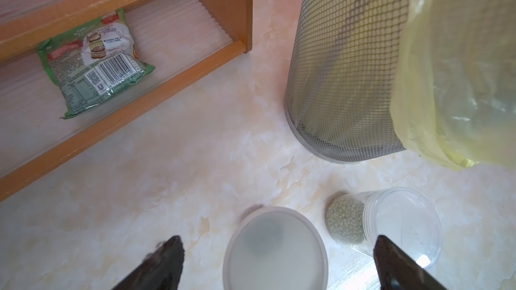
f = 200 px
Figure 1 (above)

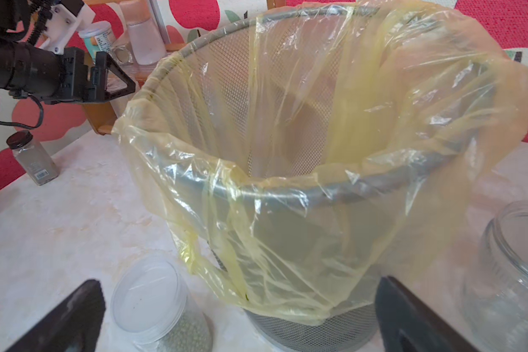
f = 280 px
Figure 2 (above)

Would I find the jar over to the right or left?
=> left
